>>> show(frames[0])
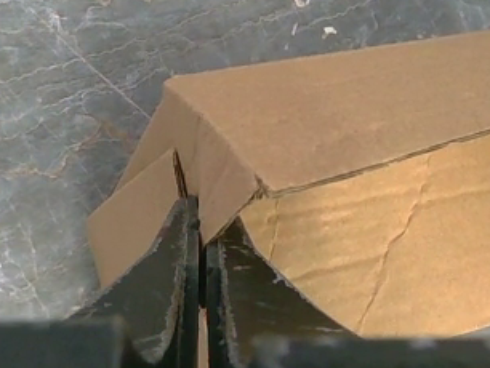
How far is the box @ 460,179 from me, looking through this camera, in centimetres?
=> Around 21.1 cm.
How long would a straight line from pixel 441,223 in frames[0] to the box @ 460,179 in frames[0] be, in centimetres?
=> roughly 1.8 cm
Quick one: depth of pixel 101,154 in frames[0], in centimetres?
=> Looks like 32.3 cm.
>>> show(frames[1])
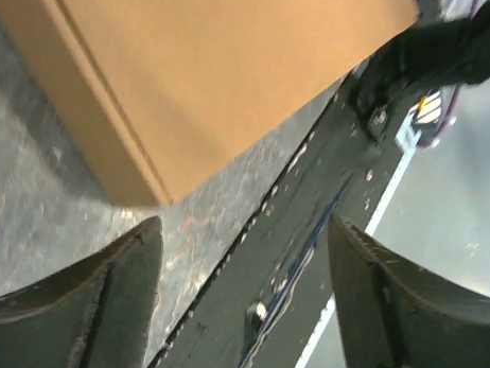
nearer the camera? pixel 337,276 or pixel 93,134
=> That's pixel 337,276.
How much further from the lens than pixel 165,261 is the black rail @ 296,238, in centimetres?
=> Approximately 7.2 cm.
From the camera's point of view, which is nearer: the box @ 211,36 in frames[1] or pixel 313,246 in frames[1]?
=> The box @ 211,36 in frames[1] is nearer.
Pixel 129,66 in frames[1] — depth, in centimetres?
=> 16.2 cm or so.
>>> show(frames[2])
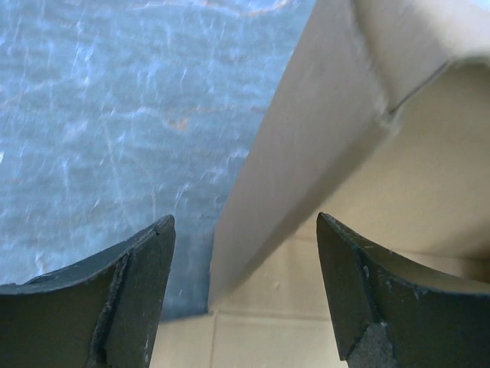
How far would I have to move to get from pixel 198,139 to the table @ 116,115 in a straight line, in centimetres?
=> They're about 6.7 cm apart.
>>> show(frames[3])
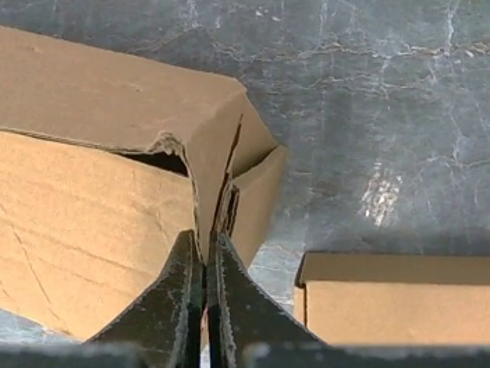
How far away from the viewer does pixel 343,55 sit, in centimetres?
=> 31.6 cm.
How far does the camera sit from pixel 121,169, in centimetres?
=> 15.2 cm from the camera.
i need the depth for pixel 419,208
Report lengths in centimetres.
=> It's roughly 32.1 cm from the lens.
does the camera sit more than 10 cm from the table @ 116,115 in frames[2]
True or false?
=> True.
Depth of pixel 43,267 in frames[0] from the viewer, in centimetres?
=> I'd estimate 30.8 cm.
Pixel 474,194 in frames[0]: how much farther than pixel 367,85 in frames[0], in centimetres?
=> I'd say 5.1 cm.
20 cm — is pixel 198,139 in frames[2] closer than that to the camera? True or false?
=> False.
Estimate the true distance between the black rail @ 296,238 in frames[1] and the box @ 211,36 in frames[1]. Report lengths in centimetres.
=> About 18.7 cm, straight-line.
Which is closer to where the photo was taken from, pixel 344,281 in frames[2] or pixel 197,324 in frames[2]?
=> Pixel 344,281 in frames[2], it seems.
